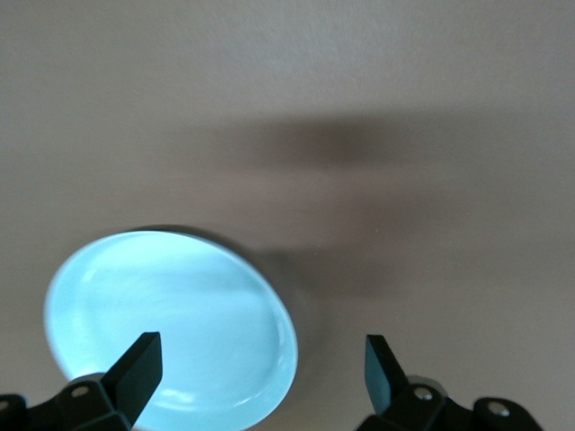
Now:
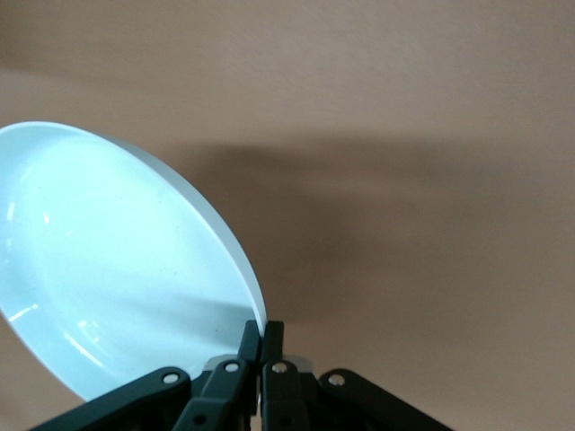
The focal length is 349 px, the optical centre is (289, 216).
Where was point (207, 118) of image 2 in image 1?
[21, 139]
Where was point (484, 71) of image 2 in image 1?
[375, 18]
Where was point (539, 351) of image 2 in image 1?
[516, 379]
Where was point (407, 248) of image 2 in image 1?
[323, 274]
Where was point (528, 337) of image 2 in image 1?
[500, 364]
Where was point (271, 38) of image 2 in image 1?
[74, 12]
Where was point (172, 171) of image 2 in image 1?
moved
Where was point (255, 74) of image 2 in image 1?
[67, 69]
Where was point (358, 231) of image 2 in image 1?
[254, 261]
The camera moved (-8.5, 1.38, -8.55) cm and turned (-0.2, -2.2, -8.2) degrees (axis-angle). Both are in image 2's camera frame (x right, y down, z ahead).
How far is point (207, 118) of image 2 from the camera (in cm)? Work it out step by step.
Same point in image 1: (21, 139)
Lens distortion: small
Corrected for the turn = (21, 139) rotated by (0.2, 2.2, 8.2) degrees = (55, 104)
Disparity in x = 55 - 207 = -152 px
Pixels from centre = 55 - 289 = -234 px
Depth = (focal length * move right - pixels from centre * move ahead) / disparity = (349 * (-8.5) - (-234) * (-8.55)) / (-152) = (-2966.5 - 2000.7) / (-152) = -4967.2 / (-152) = 32.7 cm
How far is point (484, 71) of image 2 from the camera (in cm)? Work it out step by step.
Same point in image 1: (375, 18)
Lens distortion: small
Corrected for the turn = (375, 18) rotated by (0.2, 2.2, 8.2) degrees = (417, 29)
Disparity in x = 417 - 484 = -67 px
Pixels from centre = 417 - 289 = 128 px
Depth = (focal length * move right - pixels from centre * move ahead) / disparity = (349 * (-8.5) - 128 * (-8.55)) / (-67) = (-2966.5 - (-1094.4)) / (-67) = -1872.1 / (-67) = 27.9 cm
